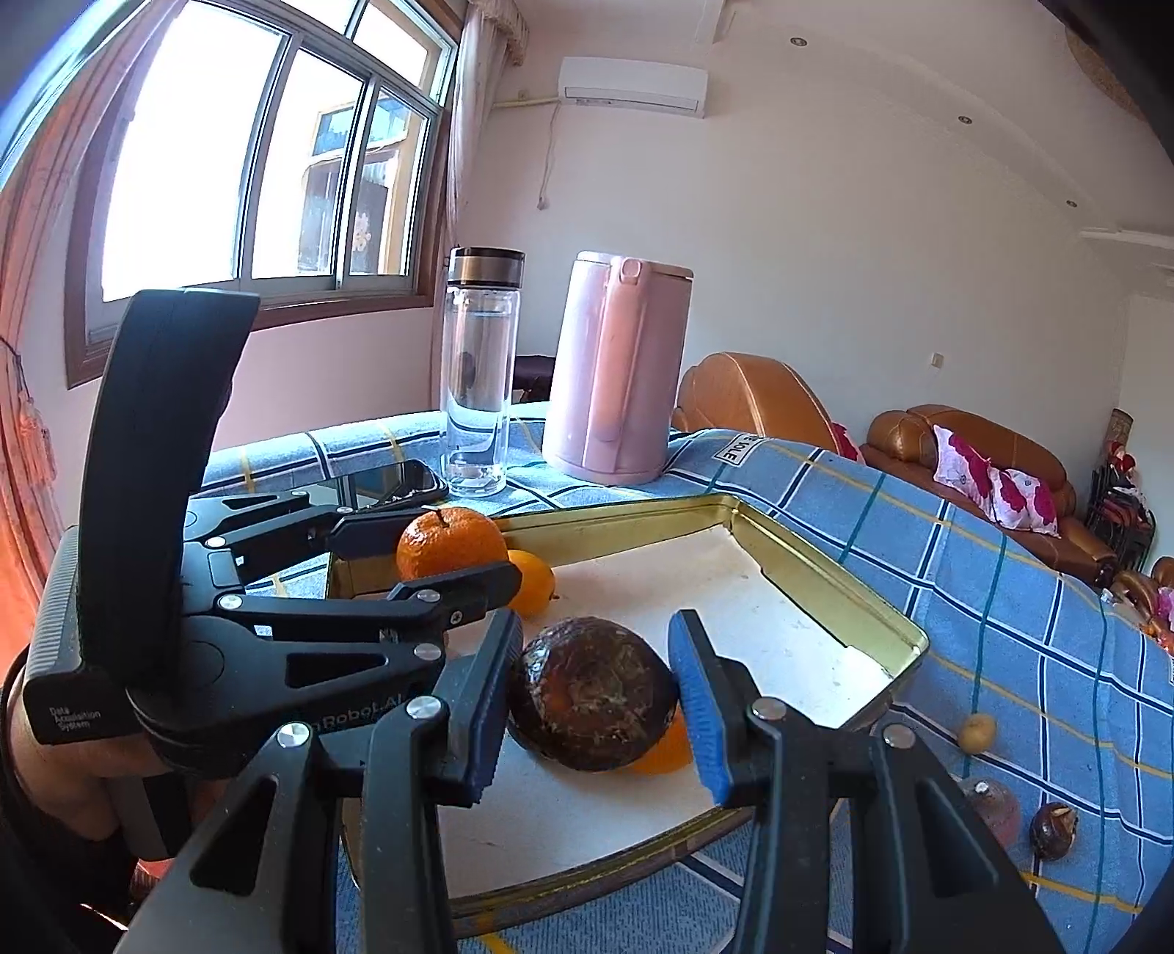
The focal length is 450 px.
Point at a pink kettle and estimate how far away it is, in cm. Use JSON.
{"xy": [621, 343], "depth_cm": 34.2}
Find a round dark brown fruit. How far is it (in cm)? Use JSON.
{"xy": [593, 693], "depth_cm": 9.4}
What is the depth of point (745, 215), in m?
1.969
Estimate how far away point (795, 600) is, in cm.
28.9
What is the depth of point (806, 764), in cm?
5.8
